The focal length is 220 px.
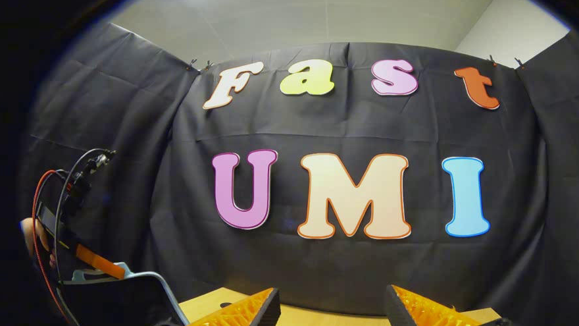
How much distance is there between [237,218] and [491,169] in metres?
1.011

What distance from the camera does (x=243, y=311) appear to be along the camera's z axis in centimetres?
10.0

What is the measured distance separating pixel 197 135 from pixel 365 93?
790 millimetres

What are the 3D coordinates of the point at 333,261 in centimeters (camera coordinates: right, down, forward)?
(13.7, 37.0, 62.5)

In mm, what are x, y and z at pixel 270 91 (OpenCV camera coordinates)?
(-103, -379, 939)

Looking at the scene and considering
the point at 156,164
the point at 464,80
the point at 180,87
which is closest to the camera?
the point at 464,80

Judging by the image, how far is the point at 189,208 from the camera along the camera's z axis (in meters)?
0.859

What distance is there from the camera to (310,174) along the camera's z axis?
72.8 cm

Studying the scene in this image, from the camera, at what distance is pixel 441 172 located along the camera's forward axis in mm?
618

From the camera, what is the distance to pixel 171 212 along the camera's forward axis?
2.951 ft

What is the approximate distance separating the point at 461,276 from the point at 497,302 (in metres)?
0.343

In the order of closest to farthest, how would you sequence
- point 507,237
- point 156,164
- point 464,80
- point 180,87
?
1. point 507,237
2. point 464,80
3. point 156,164
4. point 180,87

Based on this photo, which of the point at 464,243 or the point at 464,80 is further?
the point at 464,80

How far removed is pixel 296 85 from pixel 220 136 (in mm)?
418

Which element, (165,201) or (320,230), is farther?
(165,201)

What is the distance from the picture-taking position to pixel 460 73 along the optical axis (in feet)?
2.258

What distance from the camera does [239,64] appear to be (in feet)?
3.670

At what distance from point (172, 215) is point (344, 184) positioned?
0.815 meters

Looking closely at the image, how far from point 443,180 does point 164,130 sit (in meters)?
1.335

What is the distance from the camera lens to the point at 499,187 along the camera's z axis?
0.500 meters

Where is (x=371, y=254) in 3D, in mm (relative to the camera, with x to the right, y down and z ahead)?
(264, 342, 600)

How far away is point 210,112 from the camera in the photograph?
39.30 inches

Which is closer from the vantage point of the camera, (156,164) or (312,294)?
(312,294)
